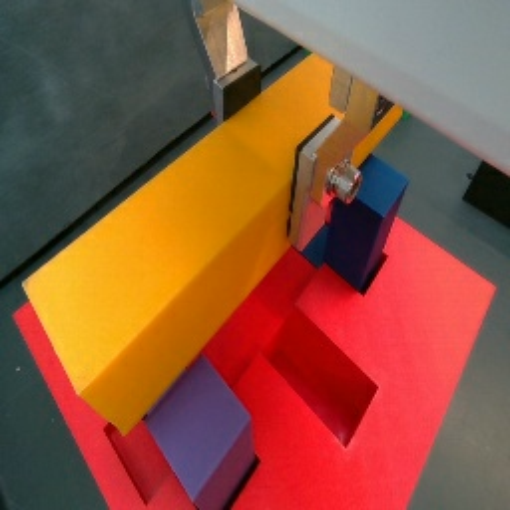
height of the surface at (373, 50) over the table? 0.205 metres
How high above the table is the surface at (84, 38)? 0.090 metres
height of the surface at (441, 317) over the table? 0.053 metres
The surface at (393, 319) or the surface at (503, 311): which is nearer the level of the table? The surface at (503, 311)
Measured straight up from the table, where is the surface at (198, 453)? 0.107 metres
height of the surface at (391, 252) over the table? 0.054 metres
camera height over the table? 0.231 metres
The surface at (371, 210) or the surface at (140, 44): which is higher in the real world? The surface at (371, 210)
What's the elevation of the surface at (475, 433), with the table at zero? 0.000 metres
